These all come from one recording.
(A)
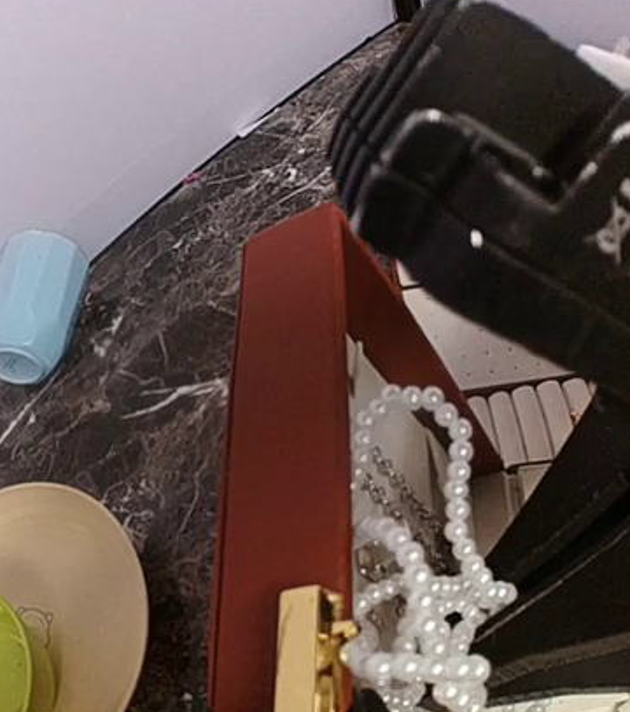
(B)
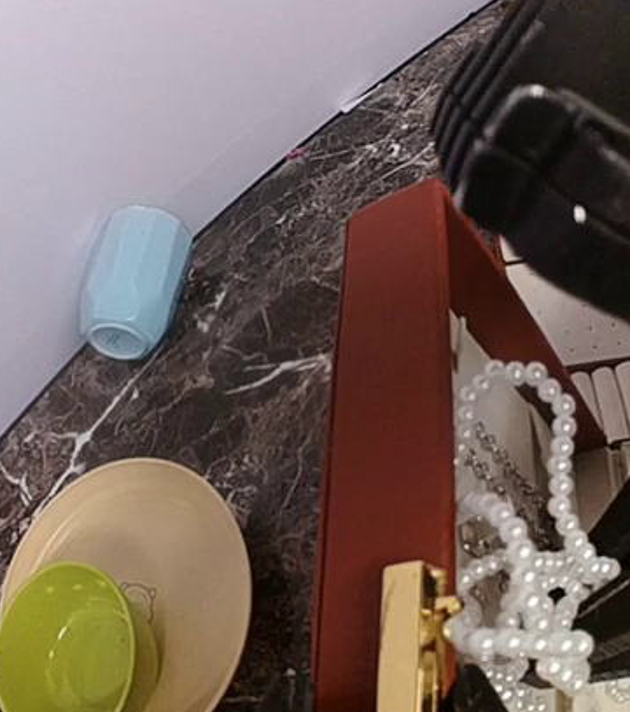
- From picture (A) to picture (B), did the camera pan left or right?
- Left
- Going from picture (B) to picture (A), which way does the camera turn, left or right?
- Right
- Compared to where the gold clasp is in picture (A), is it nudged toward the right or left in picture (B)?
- Right
